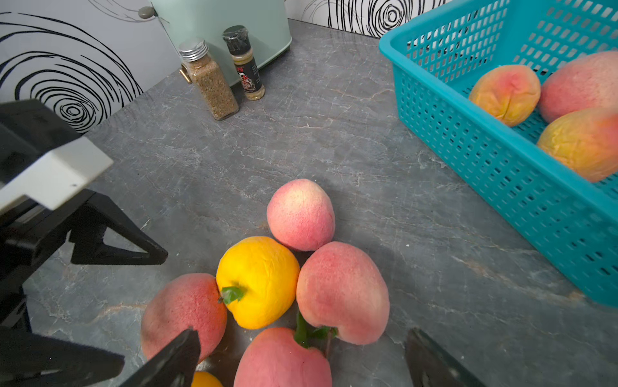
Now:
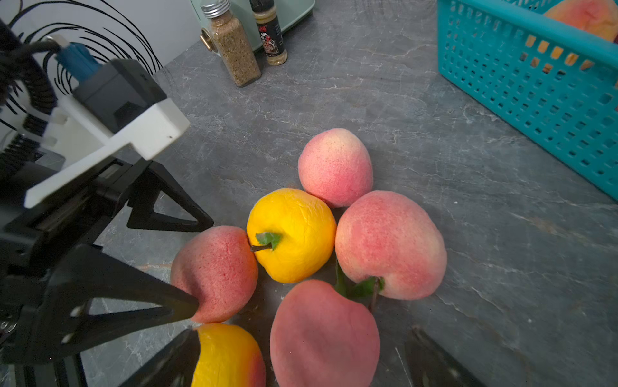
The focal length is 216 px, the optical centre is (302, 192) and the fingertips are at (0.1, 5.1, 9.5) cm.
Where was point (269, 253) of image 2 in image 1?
[235, 303]
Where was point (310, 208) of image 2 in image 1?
[273, 261]
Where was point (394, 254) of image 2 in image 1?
[341, 310]
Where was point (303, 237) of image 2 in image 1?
[264, 291]
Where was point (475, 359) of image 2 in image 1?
out of view
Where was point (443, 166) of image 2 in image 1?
[399, 210]
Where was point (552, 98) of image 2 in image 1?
[481, 160]
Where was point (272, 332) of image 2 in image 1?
[235, 382]
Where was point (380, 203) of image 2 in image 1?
[333, 259]
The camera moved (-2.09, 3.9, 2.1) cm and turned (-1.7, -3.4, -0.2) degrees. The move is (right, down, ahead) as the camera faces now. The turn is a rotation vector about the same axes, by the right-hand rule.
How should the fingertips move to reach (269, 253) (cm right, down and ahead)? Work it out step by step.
In image 1: (235, 303)
Lens distortion: small, but non-square pixels can throw off triangulation
Estimated depth ≈ 16.8 cm
Right of the camera ≈ -2.6 cm
Down from the camera ≈ 4.4 cm
Offset = (right, down, depth) - fingertips = (-2.6, 4.4, 16.8) - (0.1, 5.1, 9.5) = (-2.7, -0.7, 7.3) cm
Would the fingertips close on that exact spot? no
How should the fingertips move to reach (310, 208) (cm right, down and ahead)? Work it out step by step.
In image 1: (273, 261)
Lens distortion: small, but non-square pixels can throw off triangulation
Estimated depth ≈ 17.3 cm
Right of the camera = (x - centre x) * depth / focal length = (310 - 302) * 17.3 / 216 = 0.6 cm
Down from the camera = (y - centre y) * depth / focal length = (208 - 192) * 17.3 / 216 = 1.3 cm
Offset = (right, down, depth) - fingertips = (0.6, 1.3, 17.3) - (0.1, 5.1, 9.5) = (0.5, -3.8, 7.8) cm
Would the fingertips close on that exact spot? no
